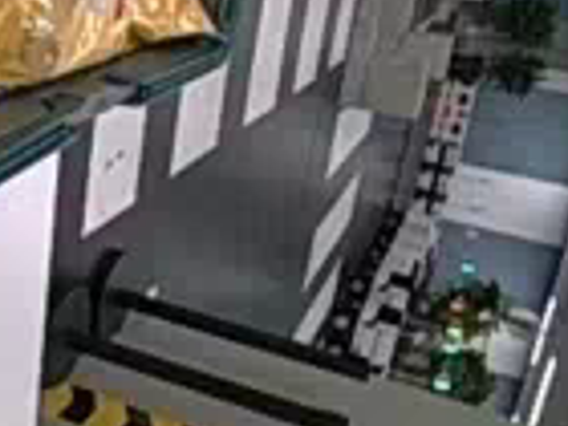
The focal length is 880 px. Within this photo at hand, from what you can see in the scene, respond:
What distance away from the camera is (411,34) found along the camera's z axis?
27.533ft

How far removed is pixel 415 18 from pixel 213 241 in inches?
231.14

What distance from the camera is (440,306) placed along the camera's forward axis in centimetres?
1116.8

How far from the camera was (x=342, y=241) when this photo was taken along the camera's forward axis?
29.654 feet

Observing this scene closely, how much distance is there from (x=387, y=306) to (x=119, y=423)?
7730 millimetres

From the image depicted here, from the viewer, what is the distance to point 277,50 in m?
4.50

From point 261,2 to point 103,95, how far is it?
375.0cm

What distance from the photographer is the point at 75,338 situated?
2631 mm

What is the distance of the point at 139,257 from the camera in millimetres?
3262

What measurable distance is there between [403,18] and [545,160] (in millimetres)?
7651

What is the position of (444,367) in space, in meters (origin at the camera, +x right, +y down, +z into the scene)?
(1.697, 1.721, 10.717)

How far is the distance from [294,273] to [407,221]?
6.93 meters

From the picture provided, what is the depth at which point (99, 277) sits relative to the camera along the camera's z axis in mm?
2892

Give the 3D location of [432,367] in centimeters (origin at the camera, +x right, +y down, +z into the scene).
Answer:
(157.6, 173.5, 1076.7)

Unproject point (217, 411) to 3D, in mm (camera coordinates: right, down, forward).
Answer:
(-218, 621, 2811)

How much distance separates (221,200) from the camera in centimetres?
417.3

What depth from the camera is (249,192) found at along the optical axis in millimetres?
4723

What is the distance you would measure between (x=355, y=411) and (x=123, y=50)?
8.992 ft
